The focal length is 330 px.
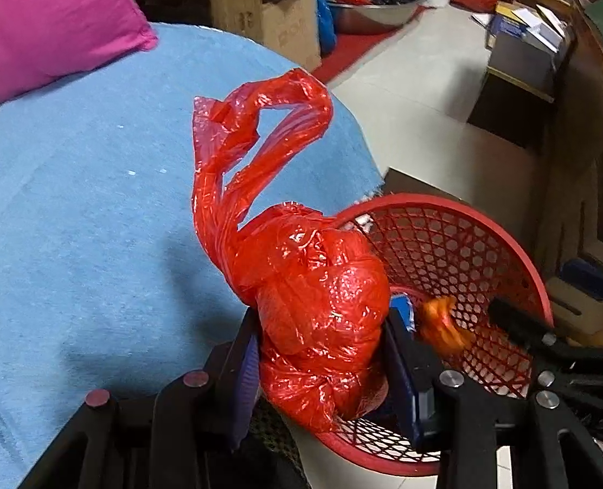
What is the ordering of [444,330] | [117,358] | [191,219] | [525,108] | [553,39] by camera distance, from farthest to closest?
[553,39] > [525,108] > [444,330] > [191,219] > [117,358]

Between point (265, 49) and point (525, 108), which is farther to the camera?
point (525, 108)

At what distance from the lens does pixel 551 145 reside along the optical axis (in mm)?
577

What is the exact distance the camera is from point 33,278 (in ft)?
0.613

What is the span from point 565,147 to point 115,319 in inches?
28.78

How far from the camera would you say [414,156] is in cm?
78.1

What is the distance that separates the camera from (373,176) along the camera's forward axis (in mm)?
342

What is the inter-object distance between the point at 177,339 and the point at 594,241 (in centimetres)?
41.8

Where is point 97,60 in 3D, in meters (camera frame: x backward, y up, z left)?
(-0.301, 0.218, 0.250)

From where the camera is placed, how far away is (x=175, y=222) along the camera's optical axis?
0.220 meters

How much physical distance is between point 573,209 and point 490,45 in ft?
3.913

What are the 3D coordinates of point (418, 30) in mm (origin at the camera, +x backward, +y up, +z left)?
(-1142, 914, -493)

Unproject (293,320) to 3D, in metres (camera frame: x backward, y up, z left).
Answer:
(-0.092, -0.022, 0.002)

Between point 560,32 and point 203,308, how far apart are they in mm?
1868

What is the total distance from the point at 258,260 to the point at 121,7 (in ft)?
1.241

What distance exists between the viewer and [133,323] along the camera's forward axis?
18.5 cm

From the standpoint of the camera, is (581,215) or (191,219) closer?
(191,219)

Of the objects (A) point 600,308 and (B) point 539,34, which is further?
(B) point 539,34

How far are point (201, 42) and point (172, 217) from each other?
248mm

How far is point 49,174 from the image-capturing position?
234 mm

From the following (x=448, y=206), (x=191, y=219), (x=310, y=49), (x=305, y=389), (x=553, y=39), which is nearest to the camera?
(x=305, y=389)

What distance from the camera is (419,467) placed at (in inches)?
7.20

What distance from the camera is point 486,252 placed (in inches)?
11.22
